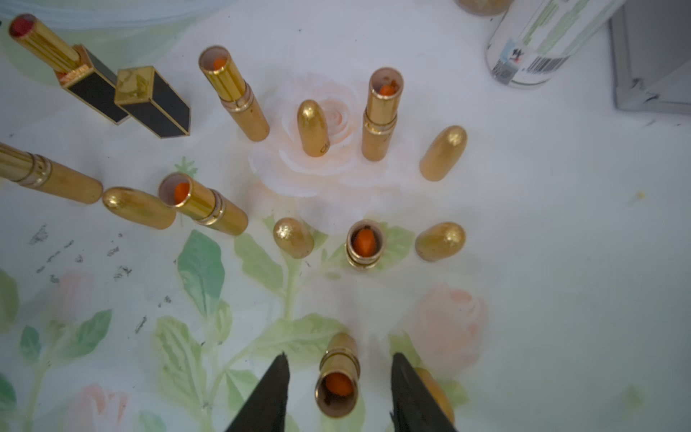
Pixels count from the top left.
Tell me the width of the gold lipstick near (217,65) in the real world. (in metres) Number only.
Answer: 0.018
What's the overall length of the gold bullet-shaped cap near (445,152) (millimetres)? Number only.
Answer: 38
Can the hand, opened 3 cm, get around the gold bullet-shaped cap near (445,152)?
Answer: yes
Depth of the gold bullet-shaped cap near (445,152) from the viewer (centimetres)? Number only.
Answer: 13.9
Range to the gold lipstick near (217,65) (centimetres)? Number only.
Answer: 12.2
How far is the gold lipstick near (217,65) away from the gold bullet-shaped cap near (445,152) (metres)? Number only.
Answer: 0.129
